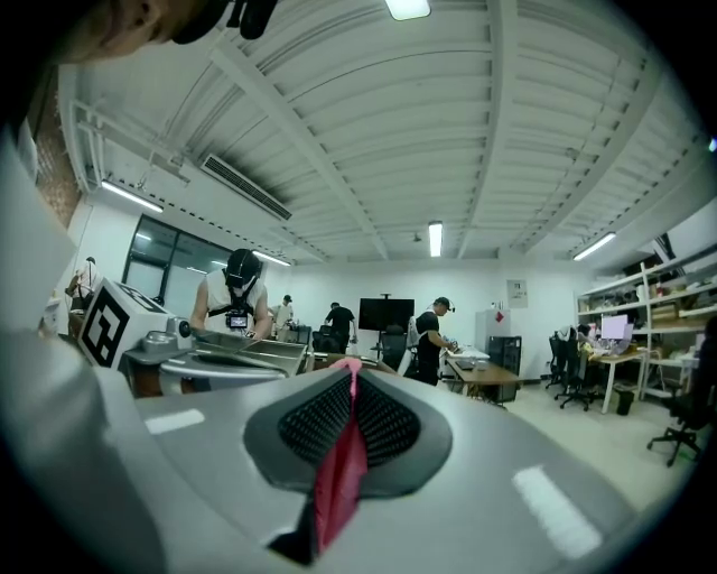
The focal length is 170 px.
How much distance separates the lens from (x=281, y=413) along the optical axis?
2.00 inches

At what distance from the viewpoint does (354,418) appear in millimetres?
96

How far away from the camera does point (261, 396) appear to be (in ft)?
0.18
